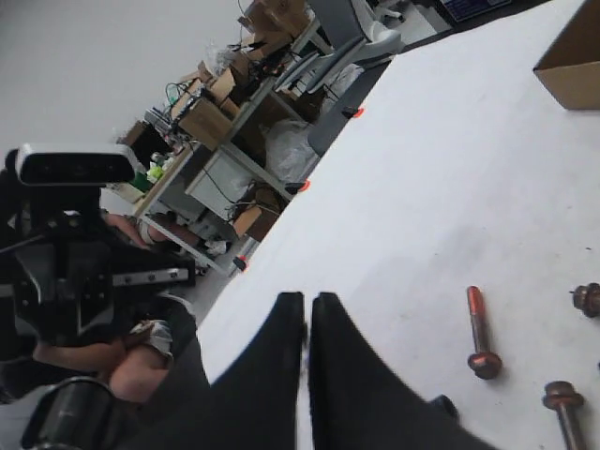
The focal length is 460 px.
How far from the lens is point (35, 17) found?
9.406ft

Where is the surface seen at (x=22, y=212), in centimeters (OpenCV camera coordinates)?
(-15.4, 0.4, 25.7)

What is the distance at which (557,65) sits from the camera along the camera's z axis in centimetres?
38.9

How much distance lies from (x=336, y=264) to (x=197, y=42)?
113.46 inches

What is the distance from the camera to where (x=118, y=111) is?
10.037 ft

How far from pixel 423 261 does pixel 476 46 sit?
0.326 meters

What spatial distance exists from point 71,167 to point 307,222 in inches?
17.43

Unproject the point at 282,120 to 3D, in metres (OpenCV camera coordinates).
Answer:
(-0.097, -0.500, 2.695)

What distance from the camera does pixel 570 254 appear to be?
305mm

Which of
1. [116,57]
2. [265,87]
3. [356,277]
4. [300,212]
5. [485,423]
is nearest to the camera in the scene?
[485,423]

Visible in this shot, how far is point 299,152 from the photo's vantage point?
8.682 ft

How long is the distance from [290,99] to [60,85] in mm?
1492

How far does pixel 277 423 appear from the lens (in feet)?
0.211

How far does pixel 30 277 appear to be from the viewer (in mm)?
246

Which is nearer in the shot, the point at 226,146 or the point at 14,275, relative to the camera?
the point at 14,275

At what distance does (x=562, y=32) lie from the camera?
1.274 feet

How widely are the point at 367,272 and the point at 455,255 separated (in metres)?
0.111

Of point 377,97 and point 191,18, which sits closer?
point 377,97

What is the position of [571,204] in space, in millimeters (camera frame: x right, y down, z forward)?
(194, 0, 329)

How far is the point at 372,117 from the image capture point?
0.731 metres

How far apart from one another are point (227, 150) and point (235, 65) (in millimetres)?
467

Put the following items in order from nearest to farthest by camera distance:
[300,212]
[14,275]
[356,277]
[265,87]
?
[14,275] < [356,277] < [300,212] < [265,87]
